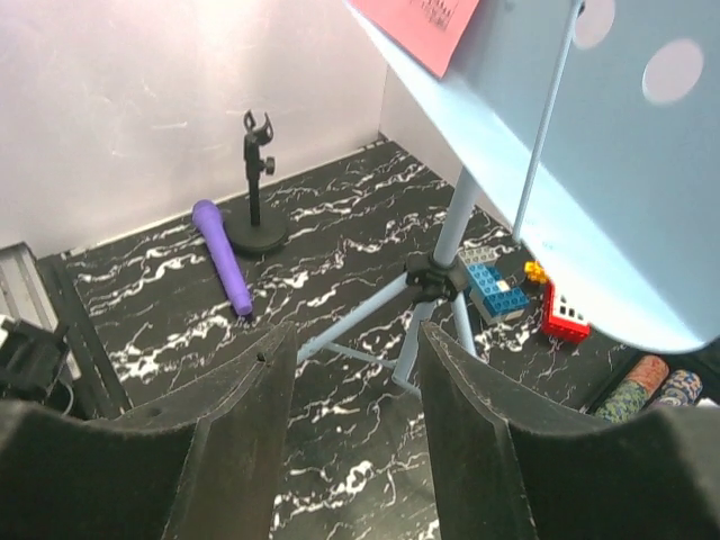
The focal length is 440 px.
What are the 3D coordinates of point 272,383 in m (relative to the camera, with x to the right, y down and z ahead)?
(-0.023, 0.028, 0.113)

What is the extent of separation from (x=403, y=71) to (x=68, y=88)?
562 millimetres

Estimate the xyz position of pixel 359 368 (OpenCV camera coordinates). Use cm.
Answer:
(-0.2, 13.4, 62.9)

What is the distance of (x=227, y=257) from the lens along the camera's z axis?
27.35 inches

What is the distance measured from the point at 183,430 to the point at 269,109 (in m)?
0.847

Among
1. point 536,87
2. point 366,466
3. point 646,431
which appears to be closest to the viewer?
point 646,431

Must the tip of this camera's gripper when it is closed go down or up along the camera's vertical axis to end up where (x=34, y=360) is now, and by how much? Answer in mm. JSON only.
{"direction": "down", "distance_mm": 68}

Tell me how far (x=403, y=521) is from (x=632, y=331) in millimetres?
442

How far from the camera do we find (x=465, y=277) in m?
0.412

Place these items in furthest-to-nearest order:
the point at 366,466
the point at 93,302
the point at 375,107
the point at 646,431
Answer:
the point at 375,107 > the point at 93,302 > the point at 366,466 > the point at 646,431

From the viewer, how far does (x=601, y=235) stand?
0.584ft

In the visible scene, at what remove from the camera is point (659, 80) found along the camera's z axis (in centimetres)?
15.2

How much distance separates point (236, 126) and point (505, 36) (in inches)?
26.57

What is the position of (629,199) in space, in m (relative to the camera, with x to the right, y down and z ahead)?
(0.103, -0.029, 0.168)

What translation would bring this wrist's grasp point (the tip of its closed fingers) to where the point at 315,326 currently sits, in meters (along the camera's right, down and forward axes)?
(-0.066, 0.059, 0.516)

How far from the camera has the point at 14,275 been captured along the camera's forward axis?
2.197 ft

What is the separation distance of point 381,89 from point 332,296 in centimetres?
52.9

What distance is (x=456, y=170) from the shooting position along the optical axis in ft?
3.000

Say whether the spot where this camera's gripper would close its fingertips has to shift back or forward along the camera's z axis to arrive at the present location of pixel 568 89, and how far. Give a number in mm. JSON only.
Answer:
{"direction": "forward", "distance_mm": 38}

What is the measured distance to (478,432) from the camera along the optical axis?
0.247 feet

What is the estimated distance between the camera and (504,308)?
683mm

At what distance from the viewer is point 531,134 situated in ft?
0.688

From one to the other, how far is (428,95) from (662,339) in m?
0.165

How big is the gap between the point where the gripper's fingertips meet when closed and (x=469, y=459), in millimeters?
73

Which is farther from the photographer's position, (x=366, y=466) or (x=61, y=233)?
(x=61, y=233)

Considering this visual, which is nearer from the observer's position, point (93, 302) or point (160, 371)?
point (160, 371)

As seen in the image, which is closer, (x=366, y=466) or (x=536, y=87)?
(x=536, y=87)
